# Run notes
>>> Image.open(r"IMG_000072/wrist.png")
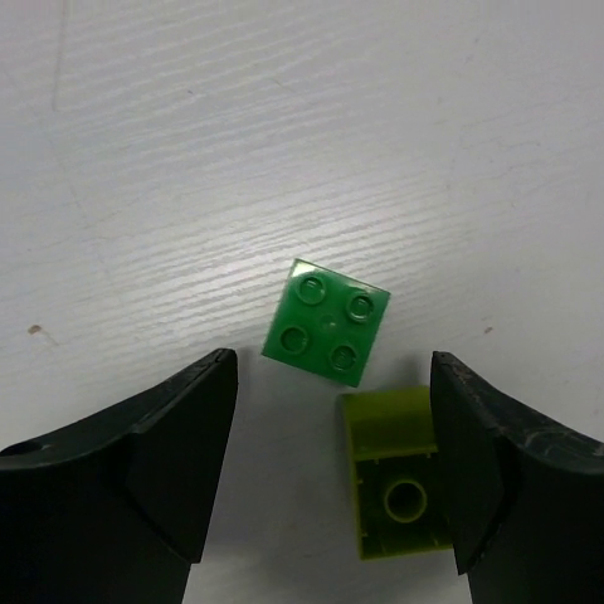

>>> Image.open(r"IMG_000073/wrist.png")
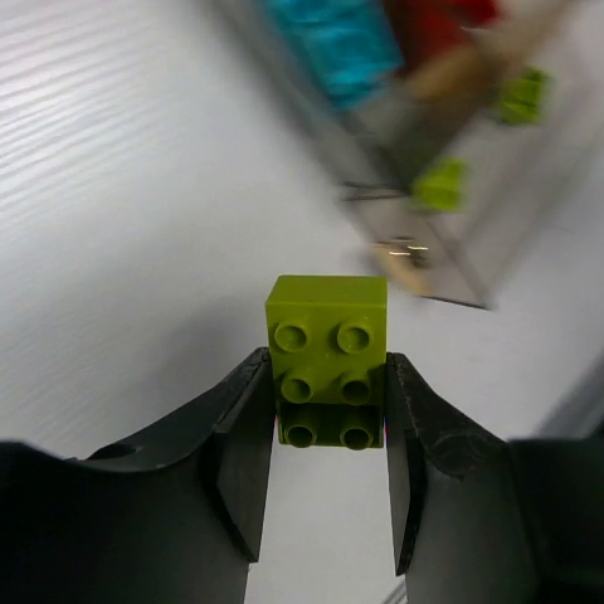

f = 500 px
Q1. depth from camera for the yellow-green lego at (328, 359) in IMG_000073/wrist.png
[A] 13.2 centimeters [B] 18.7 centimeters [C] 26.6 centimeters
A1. [A] 13.2 centimeters

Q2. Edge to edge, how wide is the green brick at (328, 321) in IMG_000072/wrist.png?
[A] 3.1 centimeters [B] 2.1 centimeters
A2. [A] 3.1 centimeters

